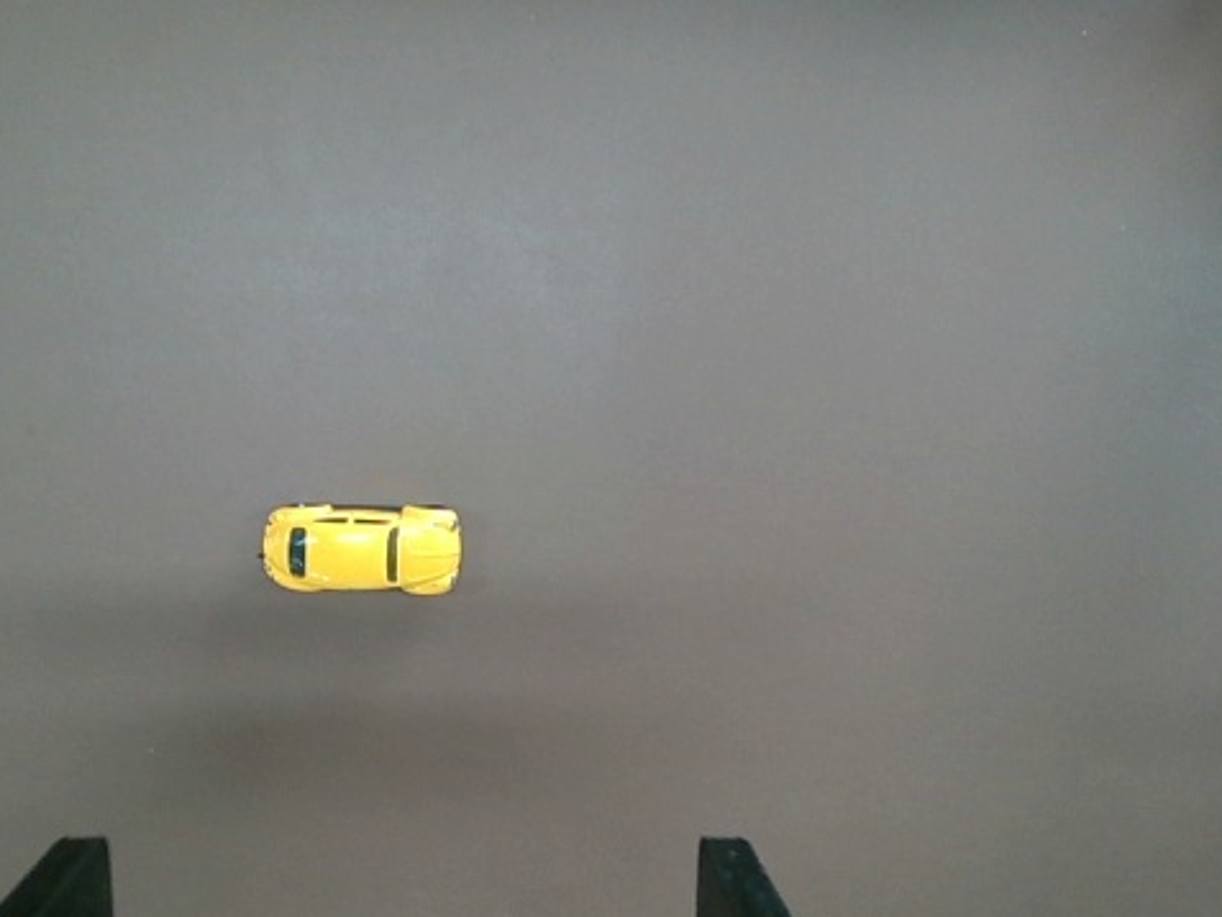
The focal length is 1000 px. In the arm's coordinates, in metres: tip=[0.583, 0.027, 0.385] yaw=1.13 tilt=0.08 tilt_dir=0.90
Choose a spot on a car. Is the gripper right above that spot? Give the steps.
Car: pixel (359, 551)
Going straight down, the gripper lands at: (394, 526)
Offset right in the image ~ -0.019 m
Offset up in the image ~ -0.012 m
Image right, in the arm's axes = (cos(yaw), sin(yaw)) = (cos(1.13), sin(1.13)) = (0.427, 0.904)
Image up, in the arm's axes = (-sin(yaw), cos(yaw)) = (-0.904, 0.427)
Move = offset right * image right + offset up * image up = -0.019 * (0.427, 0.904) + (-0.012) * (-0.904, 0.427) = (0.003, -0.022) m
New position = tip + move = (0.583, 0.027) + (0.003, -0.022) = (0.586, 0.005) m
Distance to move = sqrt(0.003**2 + (-0.022)**2) = 0.022 m
Lined up (within 0.02 m)? 0.022 >= 0.02, so no
